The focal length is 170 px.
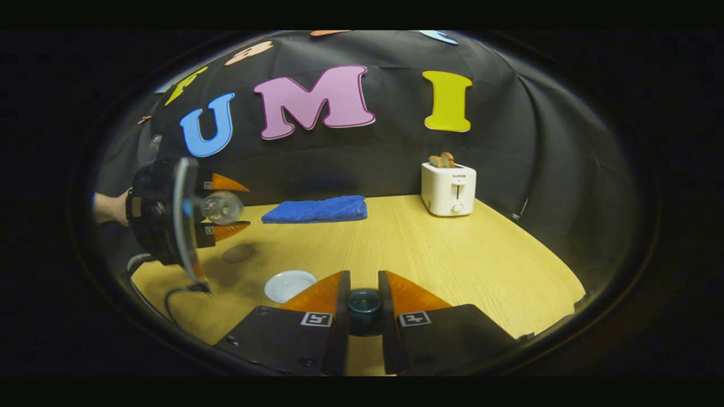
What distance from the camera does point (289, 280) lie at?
0.241m

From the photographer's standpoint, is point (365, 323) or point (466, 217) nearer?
point (365, 323)

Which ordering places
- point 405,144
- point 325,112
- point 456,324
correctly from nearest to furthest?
1. point 456,324
2. point 325,112
3. point 405,144

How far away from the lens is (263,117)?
0.384 metres

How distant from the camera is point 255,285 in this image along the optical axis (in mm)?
249

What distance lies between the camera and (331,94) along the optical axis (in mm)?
355

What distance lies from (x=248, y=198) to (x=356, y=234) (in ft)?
1.784

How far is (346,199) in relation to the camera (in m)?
0.583

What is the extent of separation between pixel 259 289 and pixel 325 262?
5.86 inches

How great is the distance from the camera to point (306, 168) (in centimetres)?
54.1

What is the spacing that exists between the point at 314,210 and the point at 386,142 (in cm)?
33.4

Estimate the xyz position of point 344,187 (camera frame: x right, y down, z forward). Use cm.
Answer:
(-6.4, -11.9, 59.5)

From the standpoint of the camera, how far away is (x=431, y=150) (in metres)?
0.499

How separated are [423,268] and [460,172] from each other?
29.3 cm

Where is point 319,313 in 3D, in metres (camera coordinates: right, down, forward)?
(-0.022, 0.056, 0.072)

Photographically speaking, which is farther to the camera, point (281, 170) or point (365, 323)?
point (281, 170)

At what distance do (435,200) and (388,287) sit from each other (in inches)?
14.93

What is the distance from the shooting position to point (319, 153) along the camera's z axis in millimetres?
506

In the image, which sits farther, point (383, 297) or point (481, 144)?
point (481, 144)

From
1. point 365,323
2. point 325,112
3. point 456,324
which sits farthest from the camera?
point 325,112

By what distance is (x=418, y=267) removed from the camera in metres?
0.280

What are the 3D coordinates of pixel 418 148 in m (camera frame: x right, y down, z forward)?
(0.183, -0.256, 0.497)

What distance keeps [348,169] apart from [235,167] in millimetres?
477
